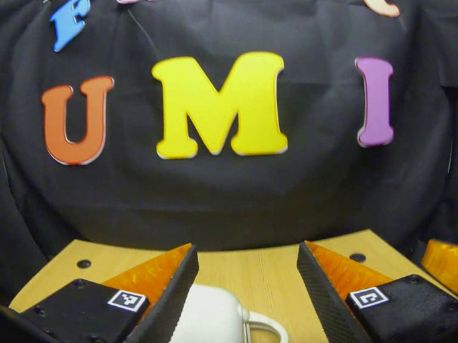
Q1. How far away does the pale wooden table at 252,273 sit from the point where this was shot, in cm?
A1. 51.6 centimeters.

Q2. Distance from pixel 365,207 to the pale wooden table at 252,273, in cm?
A2. 43.5 centimeters.

Q3. How far would I have to move to get from pixel 267,157 to pixel 239,257 in a straight line, in cm?
A3. 34.4 centimeters.

